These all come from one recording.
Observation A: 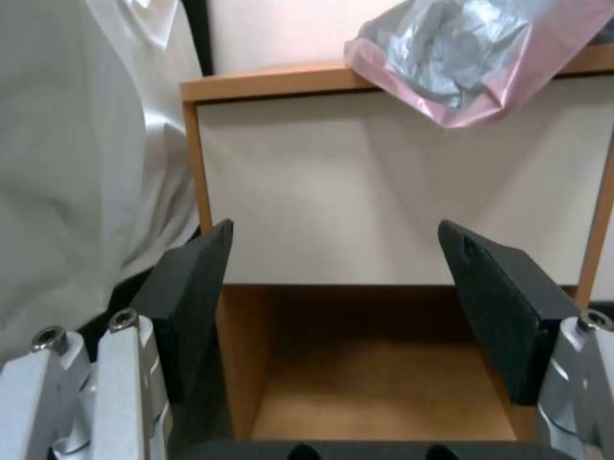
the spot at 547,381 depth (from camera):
0.084 metres
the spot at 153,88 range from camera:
0.359 metres
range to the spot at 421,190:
0.285 metres
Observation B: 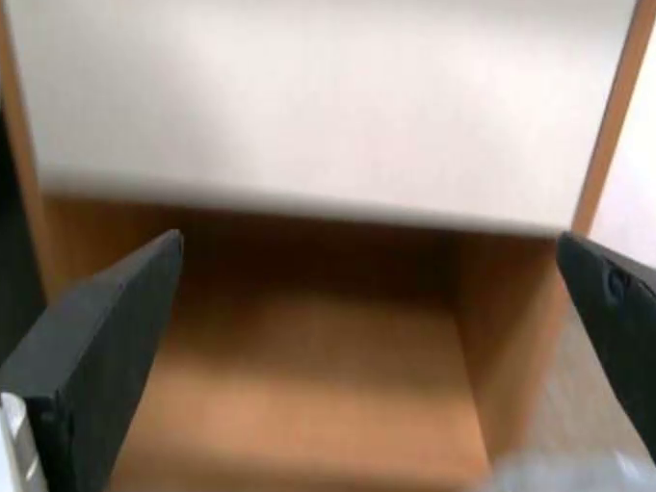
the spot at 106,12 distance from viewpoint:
0.268 metres
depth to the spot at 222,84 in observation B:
0.282 metres
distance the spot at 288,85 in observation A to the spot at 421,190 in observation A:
0.136 metres
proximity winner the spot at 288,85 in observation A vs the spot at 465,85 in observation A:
The spot at 465,85 in observation A
